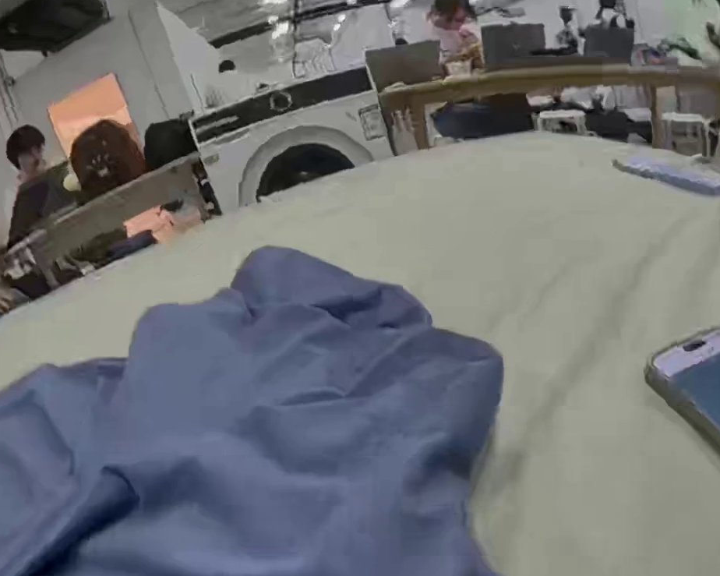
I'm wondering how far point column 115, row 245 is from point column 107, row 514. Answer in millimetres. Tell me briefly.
The distance separating point column 107, row 514 and point column 115, row 245 is roughly 2117 mm.
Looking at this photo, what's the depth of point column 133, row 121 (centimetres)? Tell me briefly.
The camera sees point column 133, row 121 at a depth of 547.5 cm.
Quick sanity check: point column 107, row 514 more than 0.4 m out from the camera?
No
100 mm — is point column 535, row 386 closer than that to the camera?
No
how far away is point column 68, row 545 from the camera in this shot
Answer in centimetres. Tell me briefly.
The estimated depth of point column 68, row 545 from the camera is 15.3 cm.
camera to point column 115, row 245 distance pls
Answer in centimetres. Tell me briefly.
Point column 115, row 245 appears at a camera distance of 196.6 cm.
